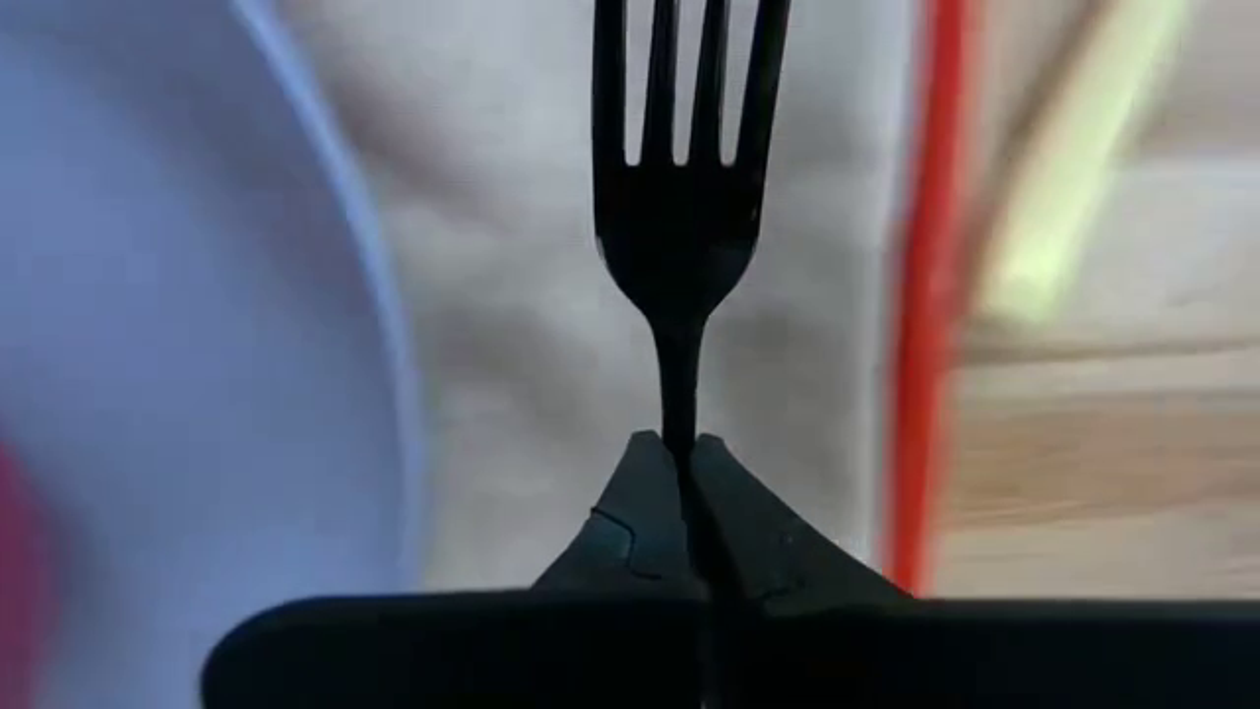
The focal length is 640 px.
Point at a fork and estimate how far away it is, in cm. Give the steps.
Location: (676, 209)
Edges: (597, 232), (757, 238)
Apparent span = √((757 − 597)² + (238 − 232)²) = 160 px
Physical span ≈ 2.6 cm
Distance = focal length × physical span / apparent span = 640 × 2.6 / 160 = 10.4 cm
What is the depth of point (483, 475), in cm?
13.3
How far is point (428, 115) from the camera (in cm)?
12.3
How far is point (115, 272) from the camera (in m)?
0.119
